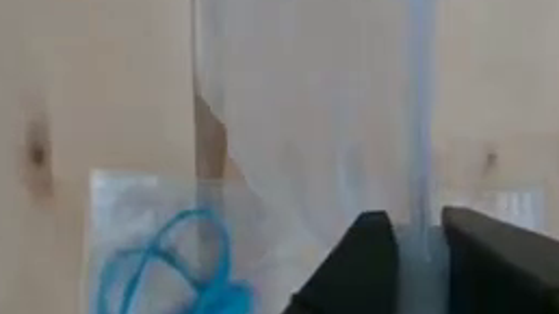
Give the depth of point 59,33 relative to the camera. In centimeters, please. ~22.7 cm
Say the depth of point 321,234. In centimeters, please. ~24.1 cm
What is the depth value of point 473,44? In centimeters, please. ~23.6 cm
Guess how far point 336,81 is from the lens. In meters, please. ~0.235 m
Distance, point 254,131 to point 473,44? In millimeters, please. ~81 mm
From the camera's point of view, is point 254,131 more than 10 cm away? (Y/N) Y
